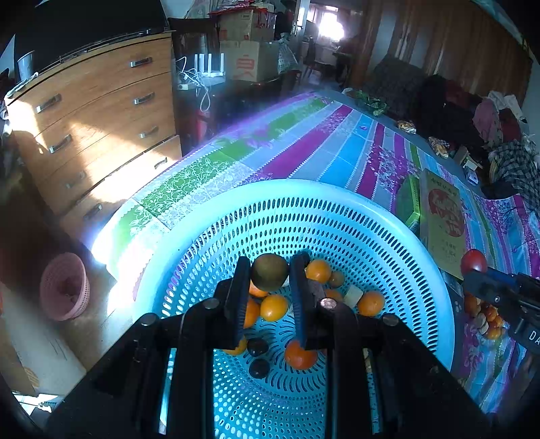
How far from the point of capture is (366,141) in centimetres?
66.5

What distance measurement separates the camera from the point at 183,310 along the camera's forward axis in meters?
0.187

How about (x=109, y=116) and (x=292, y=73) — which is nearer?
(x=109, y=116)

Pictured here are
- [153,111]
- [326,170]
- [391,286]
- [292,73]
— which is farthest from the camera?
[292,73]

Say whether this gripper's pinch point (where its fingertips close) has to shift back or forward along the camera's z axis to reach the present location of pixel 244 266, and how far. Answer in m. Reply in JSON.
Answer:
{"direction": "back", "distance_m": 0.024}

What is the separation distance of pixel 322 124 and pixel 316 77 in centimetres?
385.3

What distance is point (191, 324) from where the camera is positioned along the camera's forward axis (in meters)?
0.064

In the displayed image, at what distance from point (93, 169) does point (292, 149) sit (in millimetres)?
813

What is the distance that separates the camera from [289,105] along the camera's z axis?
73.9cm

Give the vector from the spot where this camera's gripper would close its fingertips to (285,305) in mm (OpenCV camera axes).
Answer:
(24, 77, 109)

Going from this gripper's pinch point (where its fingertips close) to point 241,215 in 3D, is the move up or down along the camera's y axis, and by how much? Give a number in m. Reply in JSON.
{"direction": "up", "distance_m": 0.035}

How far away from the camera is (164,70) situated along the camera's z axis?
2.287 ft

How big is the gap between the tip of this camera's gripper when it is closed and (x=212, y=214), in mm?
109

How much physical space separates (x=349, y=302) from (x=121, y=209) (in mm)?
411

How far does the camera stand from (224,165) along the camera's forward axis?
43.5 centimetres

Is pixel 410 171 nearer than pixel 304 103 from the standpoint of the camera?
Yes

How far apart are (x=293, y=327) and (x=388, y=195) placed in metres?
0.431

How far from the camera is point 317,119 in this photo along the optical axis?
2.282 ft

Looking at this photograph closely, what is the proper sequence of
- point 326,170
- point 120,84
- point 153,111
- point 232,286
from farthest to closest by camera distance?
point 153,111 > point 120,84 > point 326,170 > point 232,286

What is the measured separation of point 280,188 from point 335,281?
0.507 ft

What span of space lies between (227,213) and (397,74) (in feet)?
6.638

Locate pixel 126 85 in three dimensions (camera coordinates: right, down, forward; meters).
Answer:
(-0.579, -0.537, 0.582)

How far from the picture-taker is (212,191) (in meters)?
0.380

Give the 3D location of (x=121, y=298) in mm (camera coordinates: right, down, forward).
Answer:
(-226, 130, 246)

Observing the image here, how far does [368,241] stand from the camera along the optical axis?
0.284 metres

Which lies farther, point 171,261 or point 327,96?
point 327,96

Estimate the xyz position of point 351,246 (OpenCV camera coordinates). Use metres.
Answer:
(0.130, 0.047, 0.299)
